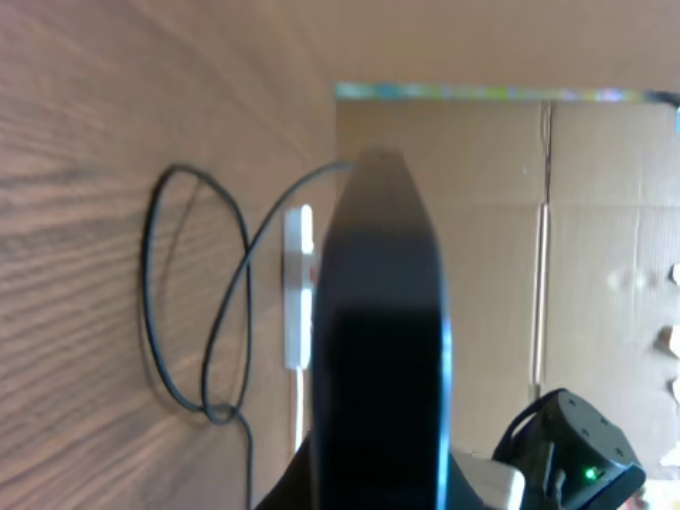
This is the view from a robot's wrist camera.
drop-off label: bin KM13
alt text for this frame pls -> A wrist-camera view of a dark object in the foreground, with a looped cable on a wood-grain surface and cardboard to the right.
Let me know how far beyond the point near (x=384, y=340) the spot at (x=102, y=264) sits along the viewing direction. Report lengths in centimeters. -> 19.4 centimetres.
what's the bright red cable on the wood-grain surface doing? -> It's black, not red, and it's looped.
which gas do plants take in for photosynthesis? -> Carbon dioxide
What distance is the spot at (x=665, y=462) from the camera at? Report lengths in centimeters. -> 93.8 centimetres.
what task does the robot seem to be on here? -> It's not clear from this frame, though it may be handling something near the cable and cardboard.
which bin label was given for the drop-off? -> KM13
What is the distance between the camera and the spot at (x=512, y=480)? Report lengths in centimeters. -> 20.9 centimetres.
